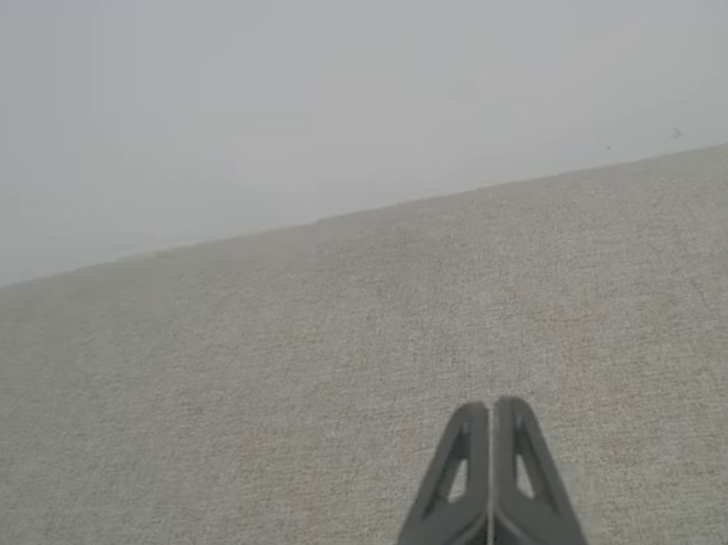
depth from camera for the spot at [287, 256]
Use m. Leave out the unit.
0.421
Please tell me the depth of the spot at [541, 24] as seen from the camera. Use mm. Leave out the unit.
556
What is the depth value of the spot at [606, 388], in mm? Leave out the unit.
229
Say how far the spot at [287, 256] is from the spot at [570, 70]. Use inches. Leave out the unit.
13.2
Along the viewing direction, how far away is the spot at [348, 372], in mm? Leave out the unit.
286
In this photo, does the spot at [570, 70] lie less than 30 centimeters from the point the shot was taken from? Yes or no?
no
